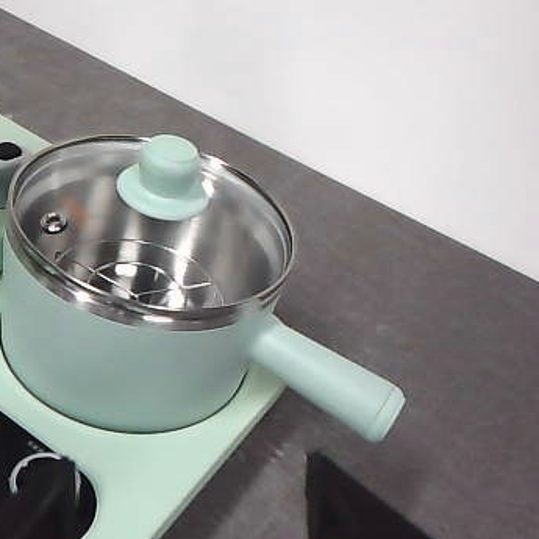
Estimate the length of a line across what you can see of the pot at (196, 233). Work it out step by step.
Physical span ≈ 15.8 cm
Edge pixels: (200, 420), (209, 156)
Span in pixels = √((209 − 200)² + (420 − 156)²) = 264 px
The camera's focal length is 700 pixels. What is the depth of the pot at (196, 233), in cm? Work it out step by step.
Depth = focal length × physical span ÷ span in pixels = 700 × 15.8 ÷ 264 = 41.9 cm
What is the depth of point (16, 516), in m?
0.097
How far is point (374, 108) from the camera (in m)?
0.717
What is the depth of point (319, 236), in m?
0.674
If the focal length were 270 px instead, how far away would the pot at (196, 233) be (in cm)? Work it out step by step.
Depth = focal length × physical span ÷ span in pixels = 270 × 15.8 ÷ 264 = 16.2 cm
